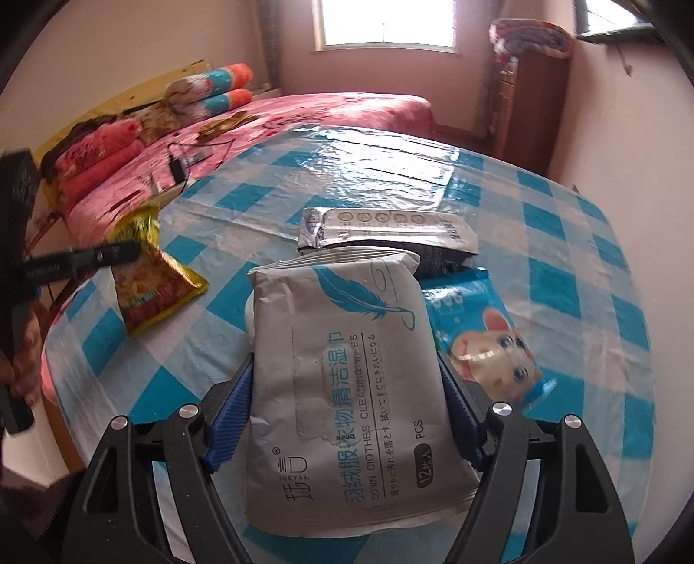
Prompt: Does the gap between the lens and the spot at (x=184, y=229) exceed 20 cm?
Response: Yes

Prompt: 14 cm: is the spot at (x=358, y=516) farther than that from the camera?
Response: No

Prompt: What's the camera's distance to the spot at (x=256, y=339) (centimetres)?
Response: ~10.8 cm

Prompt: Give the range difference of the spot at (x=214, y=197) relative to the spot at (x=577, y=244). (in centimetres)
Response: ~7.2 cm

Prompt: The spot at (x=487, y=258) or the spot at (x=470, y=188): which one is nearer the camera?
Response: The spot at (x=487, y=258)

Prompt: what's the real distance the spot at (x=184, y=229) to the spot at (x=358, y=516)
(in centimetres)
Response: ~29.9 cm

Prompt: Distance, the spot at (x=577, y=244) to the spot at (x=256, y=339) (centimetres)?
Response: ~32.9 cm

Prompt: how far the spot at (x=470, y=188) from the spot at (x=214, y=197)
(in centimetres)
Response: ~31.6 cm

